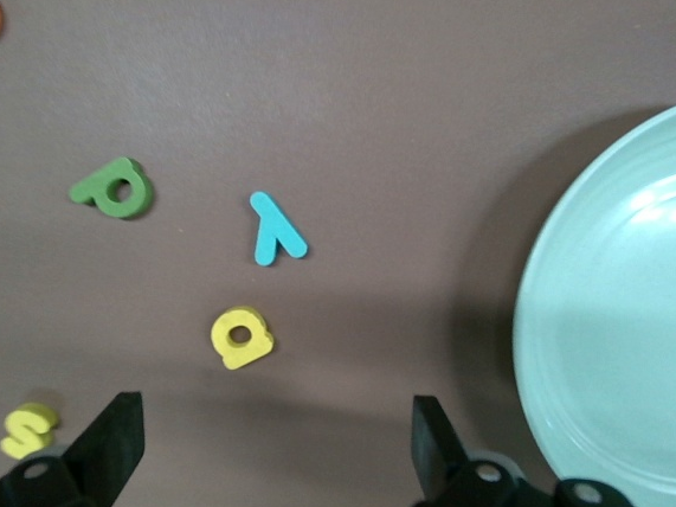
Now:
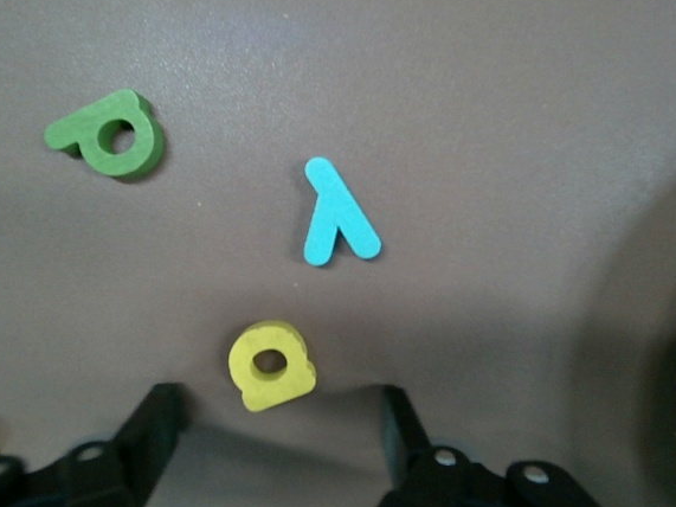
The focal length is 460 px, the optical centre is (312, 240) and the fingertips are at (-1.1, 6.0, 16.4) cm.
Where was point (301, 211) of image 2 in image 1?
[251, 229]
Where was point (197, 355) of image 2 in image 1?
[190, 334]
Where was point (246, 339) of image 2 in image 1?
[222, 320]
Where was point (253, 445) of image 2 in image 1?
[235, 393]
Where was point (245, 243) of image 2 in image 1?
[215, 254]
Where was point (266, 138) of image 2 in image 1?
[223, 181]
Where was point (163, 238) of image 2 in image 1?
[158, 256]
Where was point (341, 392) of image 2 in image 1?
[292, 350]
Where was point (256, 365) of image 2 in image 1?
[231, 338]
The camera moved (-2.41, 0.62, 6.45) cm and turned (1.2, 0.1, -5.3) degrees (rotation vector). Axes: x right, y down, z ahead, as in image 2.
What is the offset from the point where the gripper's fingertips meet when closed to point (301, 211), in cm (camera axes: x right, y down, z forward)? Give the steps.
Match in image 1: (251, 229)
Lens distortion: small
Without the rotation = (251, 229) rotated by (-1.2, -0.1, 5.3) degrees = (251, 233)
Shift in x = 251 - 301 = -50 px
Pixels from centre = 251 - 312 = -61 px
Depth = (focal length * move right - pixels from centre * move ahead) / shift = (460 * (-2.41) - (-61) * 6.45) / (-50) = (-1108.6 - (-393.45)) / (-50) = -715.15 / (-50) = 14.3 cm
Right of the camera = (x - centre x) * depth / focal length = (301 - 312) * 14.3 / 460 = -0.3 cm
Down from the camera = (y - centre y) * depth / focal length = (211 - 240) * 14.3 / 460 = -0.9 cm
Offset = (right, down, depth) - fingertips = (-0.3, -0.9, 14.3) - (-1.1, 6.0, 16.4) = (0.8, -6.9, -2.1) cm
Would closing now pinch that exact spot? no
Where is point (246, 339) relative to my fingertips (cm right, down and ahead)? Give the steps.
Match in image 1: (222, 320)
Lens distortion: small
Without the rotation = (222, 320) rotated by (-1.2, -0.1, 5.3) degrees = (213, 321)
Shift in x = 213 - 246 = -33 px
Pixels from centre = 213 - 312 = -99 px
Depth = (focal length * move right - pixels from centre * move ahead) / shift = (460 * (-2.41) - (-99) * 6.45) / (-33) = (-1108.6 - (-638.55)) / (-33) = -470.05 / (-33) = 14.2 cm
Right of the camera = (x - centre x) * depth / focal length = (246 - 312) * 14.2 / 460 = -2.0 cm
Down from the camera = (y - centre y) * depth / focal length = (339 - 240) * 14.2 / 460 = 3.1 cm
Offset = (right, down, depth) - fingertips = (-2.0, 3.1, 14.2) - (-1.1, 6.0, 16.4) = (-0.9, -2.9, -2.2) cm
Would closing now pinch that exact spot? no
